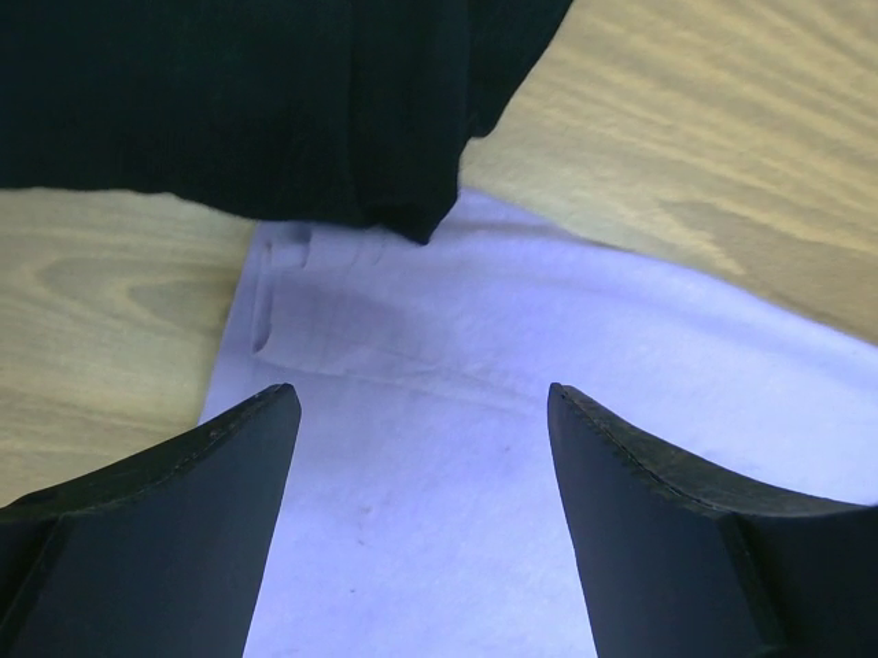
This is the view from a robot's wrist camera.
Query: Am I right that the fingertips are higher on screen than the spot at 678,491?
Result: yes
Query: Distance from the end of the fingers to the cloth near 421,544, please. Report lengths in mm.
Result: 94
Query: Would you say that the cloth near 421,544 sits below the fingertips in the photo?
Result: yes
